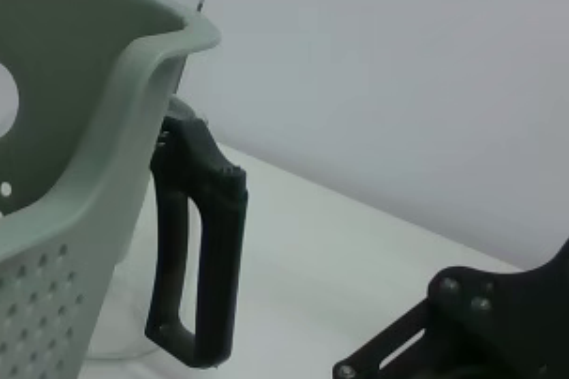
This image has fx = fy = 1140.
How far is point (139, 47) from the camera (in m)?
0.267
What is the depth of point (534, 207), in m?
0.854
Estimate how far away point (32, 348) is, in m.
0.285
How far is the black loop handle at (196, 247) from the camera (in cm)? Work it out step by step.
Physical size ≈ 11.0 cm
Opposite edges: (192, 366), (201, 120)
Size in the image = √((201 - 192)² + (366 - 120)²) = 246 px
Distance from the camera = focal length · physical size / size in the image = 1140 · 11.0 / 246 = 51.0 cm
